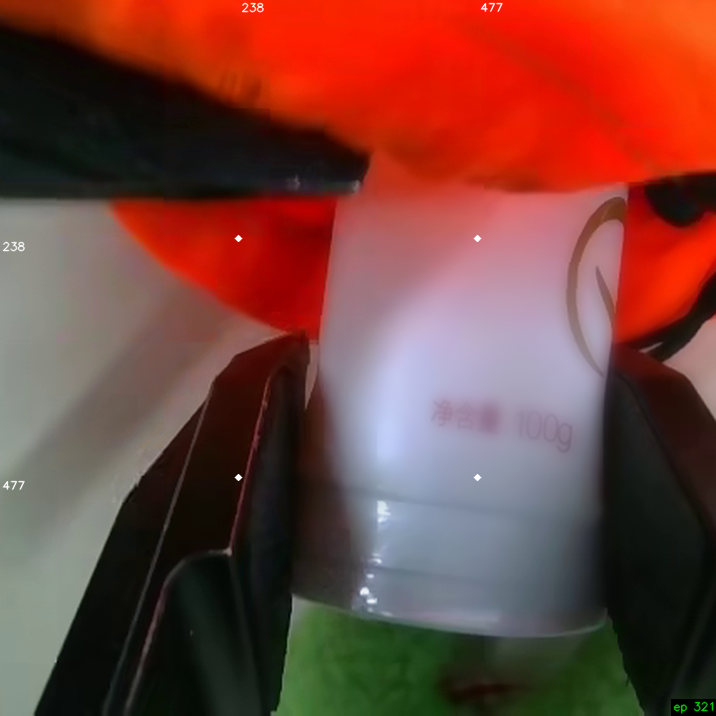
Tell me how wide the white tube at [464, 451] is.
0.035 metres

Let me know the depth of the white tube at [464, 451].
0.072 metres

